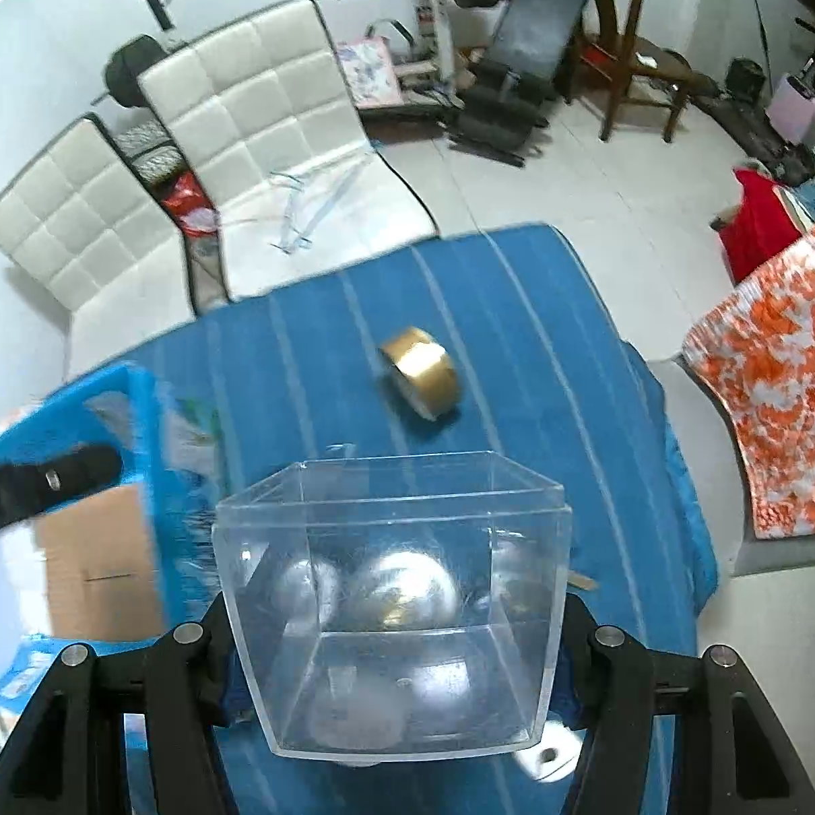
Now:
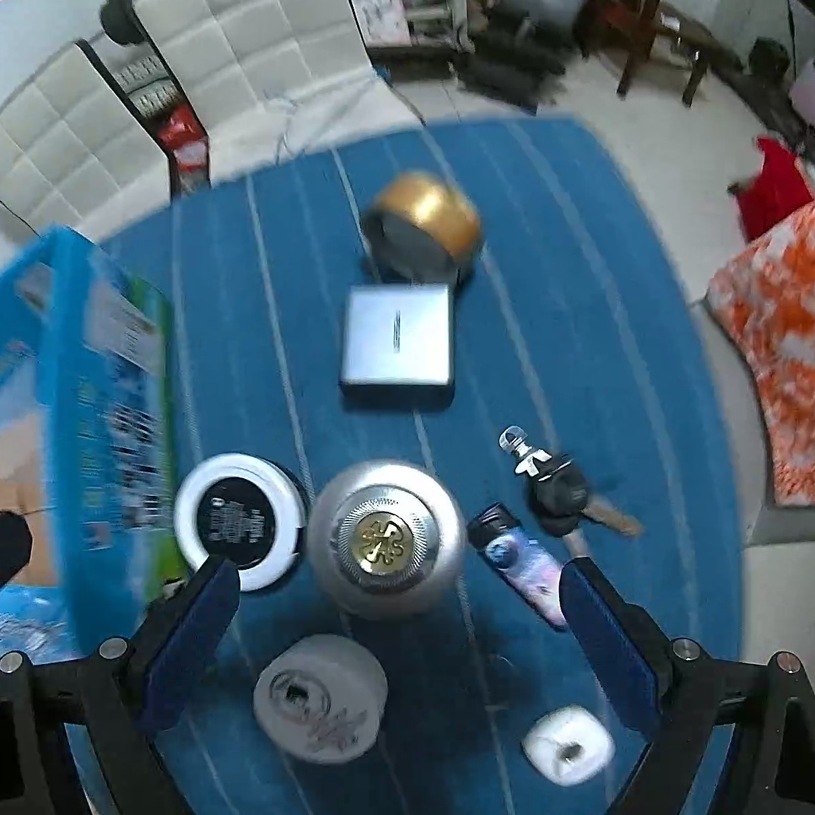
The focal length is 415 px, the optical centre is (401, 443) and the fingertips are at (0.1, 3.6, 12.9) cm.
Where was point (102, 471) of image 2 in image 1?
[191, 562]
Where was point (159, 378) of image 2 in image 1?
[218, 481]
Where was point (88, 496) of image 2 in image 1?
[184, 581]
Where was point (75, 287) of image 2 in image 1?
[152, 420]
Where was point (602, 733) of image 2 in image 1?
[574, 739]
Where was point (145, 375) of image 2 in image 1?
[207, 480]
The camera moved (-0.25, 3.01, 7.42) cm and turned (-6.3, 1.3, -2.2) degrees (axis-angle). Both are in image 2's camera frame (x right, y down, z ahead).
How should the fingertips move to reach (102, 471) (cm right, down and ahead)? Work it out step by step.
Same point in image 1: (191, 562)
Lens distortion: too large to triangulate
Depth by eye ≈ 15.1 cm
Right of the camera ≈ -13.5 cm
Down from the camera ≈ 1.3 cm
From the fingertips = (right, down, depth) - fingertips = (-13.5, 1.3, 15.1) - (0.1, 3.6, 12.9) = (-13.6, -2.3, 2.2) cm
Between the fingers? no
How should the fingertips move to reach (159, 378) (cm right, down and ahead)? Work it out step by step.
Same point in image 1: (218, 481)
Lens distortion: too large to triangulate
Depth by eye ≈ 21.7 cm
Right of the camera ≈ -14.5 cm
Down from the camera ≈ -3.9 cm
From the fingertips = (right, down, depth) - fingertips = (-14.5, -3.9, 21.7) - (0.1, 3.6, 12.9) = (-14.6, -7.5, 8.8) cm
Between the fingers? no
